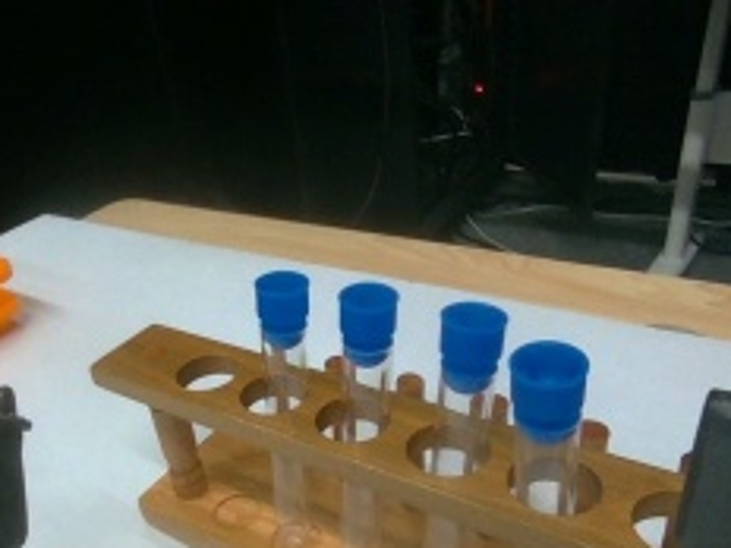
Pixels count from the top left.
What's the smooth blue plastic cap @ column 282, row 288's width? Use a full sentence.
To grasp the smooth blue plastic cap @ column 282, row 288, the gripper must open about 0.015 meters.
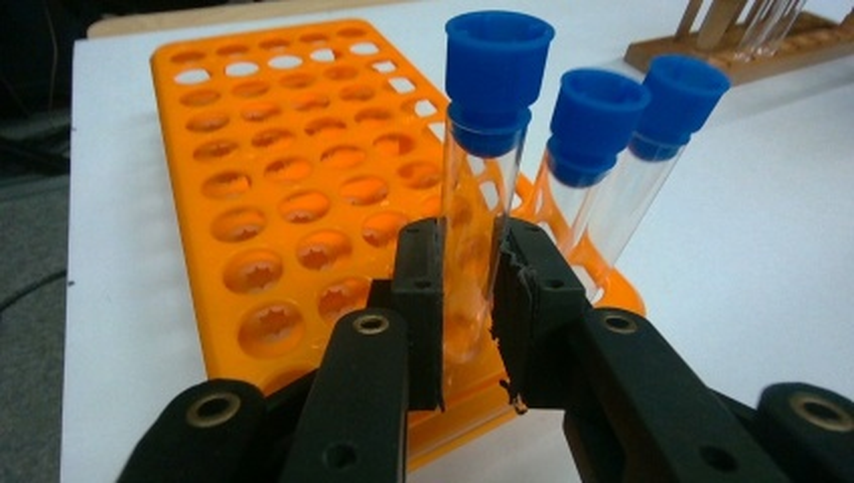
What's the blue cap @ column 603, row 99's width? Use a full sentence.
To grasp the blue cap @ column 603, row 99, the gripper must open about 0.012 meters.
